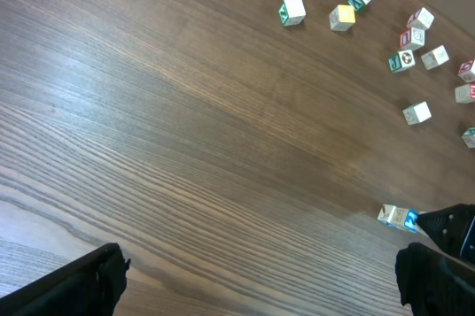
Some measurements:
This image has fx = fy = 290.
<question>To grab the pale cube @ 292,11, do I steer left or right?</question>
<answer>right</answer>
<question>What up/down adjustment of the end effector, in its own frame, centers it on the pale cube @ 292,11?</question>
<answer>up: 8.1 cm</answer>
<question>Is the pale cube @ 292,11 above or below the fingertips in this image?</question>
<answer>above</answer>
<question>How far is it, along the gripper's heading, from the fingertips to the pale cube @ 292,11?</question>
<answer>43.8 cm</answer>
